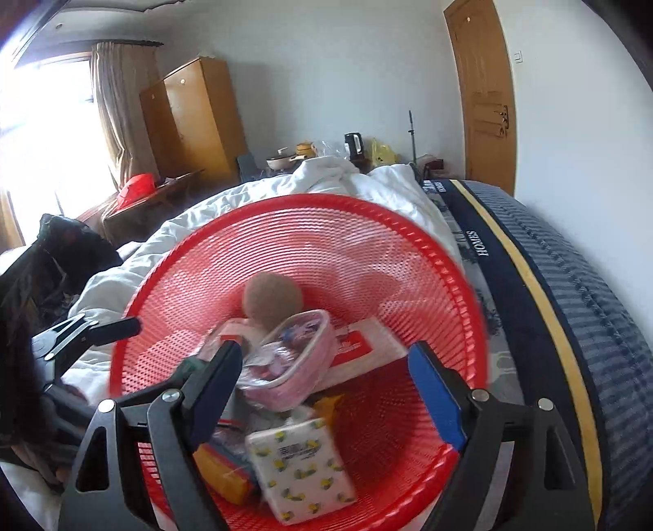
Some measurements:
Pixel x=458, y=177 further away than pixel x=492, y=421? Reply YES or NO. YES
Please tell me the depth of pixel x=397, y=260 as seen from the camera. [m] 0.23 m
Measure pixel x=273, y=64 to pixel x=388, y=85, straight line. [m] 1.16 m
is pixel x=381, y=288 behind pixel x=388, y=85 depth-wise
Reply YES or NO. NO
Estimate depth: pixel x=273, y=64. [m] 1.80 m
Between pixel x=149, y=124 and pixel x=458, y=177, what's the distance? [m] 3.34 m
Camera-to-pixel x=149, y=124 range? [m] 1.77 m
